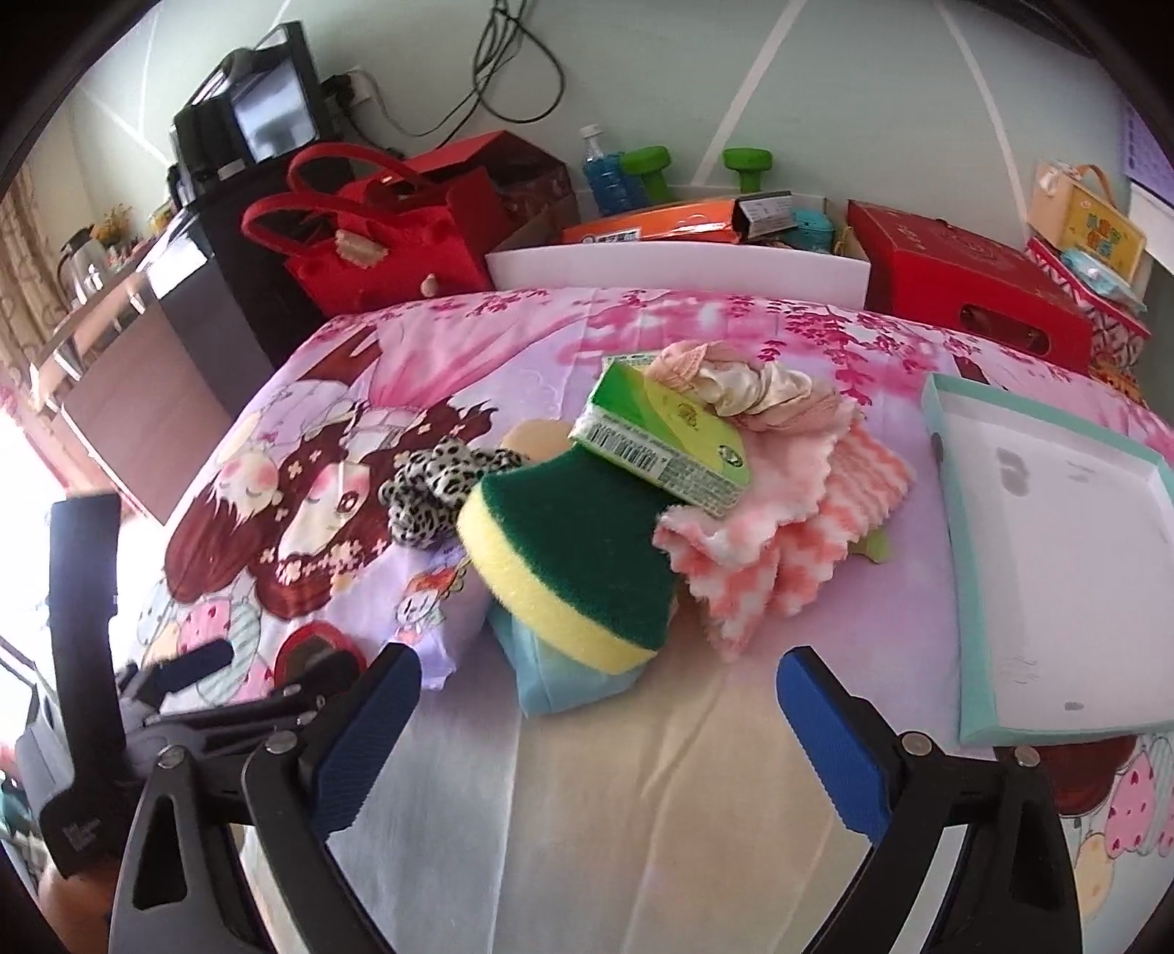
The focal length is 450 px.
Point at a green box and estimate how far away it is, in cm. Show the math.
Location: (662, 435)
Edge pixels: (589, 397), (749, 481)
Span in pixels = sqrt((749 - 589)^2 + (481 - 397)^2) = 181 px
True span: about 6.4 cm
Distance = focal length * true span / span in pixels = 450 * 6.4 / 181 = 15.9 cm
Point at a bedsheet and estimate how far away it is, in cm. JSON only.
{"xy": [662, 816], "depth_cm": 14.3}
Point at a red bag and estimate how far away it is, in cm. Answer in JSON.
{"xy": [434, 233], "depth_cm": 38.3}
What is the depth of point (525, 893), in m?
0.128
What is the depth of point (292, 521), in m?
0.273
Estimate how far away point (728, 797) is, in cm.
14.3
